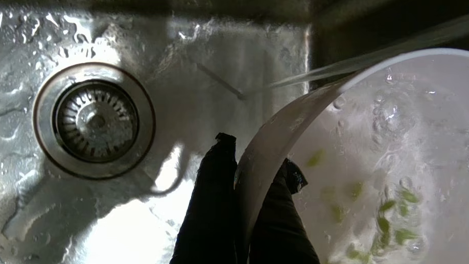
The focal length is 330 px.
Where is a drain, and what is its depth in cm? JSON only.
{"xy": [94, 116], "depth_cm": 33.1}
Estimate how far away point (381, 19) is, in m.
0.254
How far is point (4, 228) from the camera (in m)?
0.319
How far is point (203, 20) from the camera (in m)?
0.328
